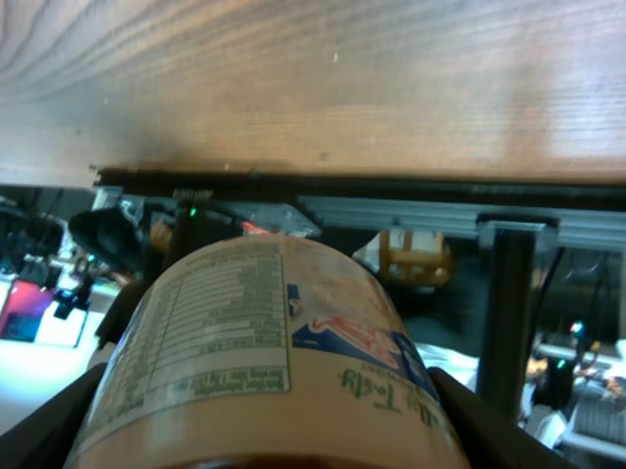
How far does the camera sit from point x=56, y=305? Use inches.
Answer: Approximately 130.9 in.
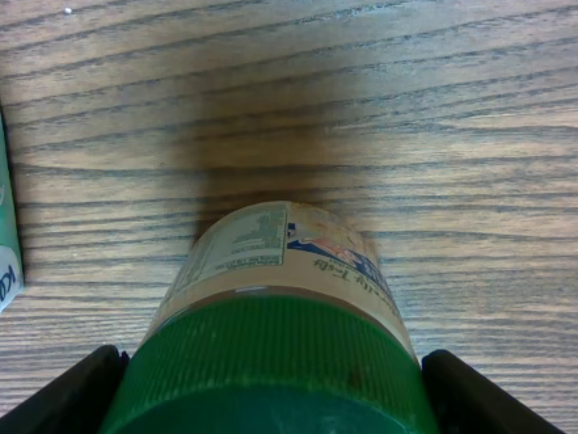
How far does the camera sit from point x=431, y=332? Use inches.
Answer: Approximately 6.1 in.
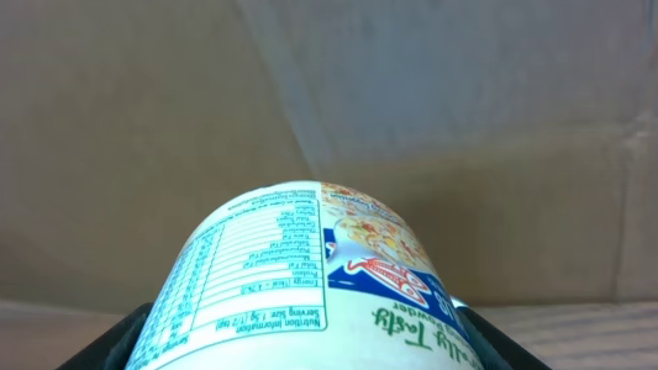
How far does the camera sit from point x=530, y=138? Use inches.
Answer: Approximately 7.1 in.
